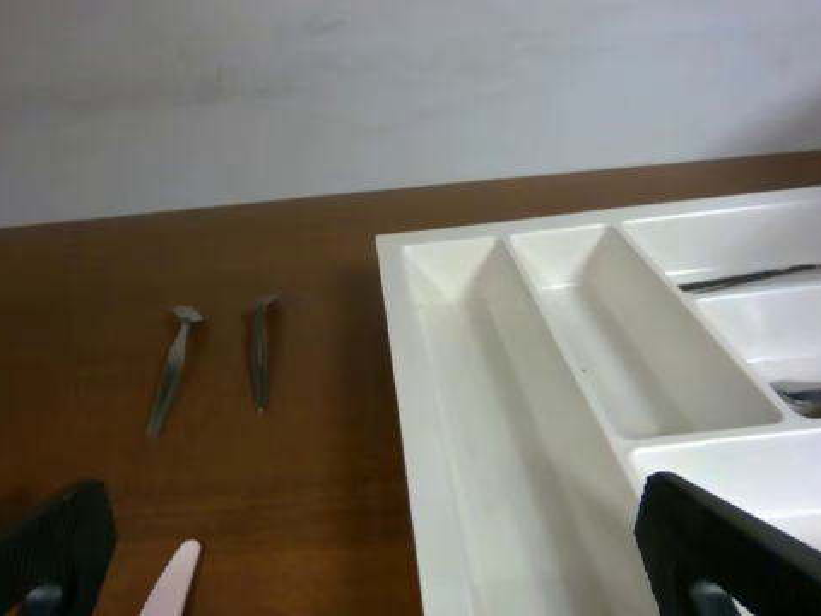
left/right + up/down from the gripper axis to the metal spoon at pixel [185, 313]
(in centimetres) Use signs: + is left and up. (+15.3, -12.3)
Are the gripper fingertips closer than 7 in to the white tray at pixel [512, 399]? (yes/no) No.
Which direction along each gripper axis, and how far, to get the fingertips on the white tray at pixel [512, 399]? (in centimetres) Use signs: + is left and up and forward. (-8.3, -13.1, +21.6)
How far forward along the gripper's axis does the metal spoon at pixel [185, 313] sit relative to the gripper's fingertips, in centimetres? 31.9
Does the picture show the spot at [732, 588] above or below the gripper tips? Below.
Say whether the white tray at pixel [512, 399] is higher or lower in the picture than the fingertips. Higher.
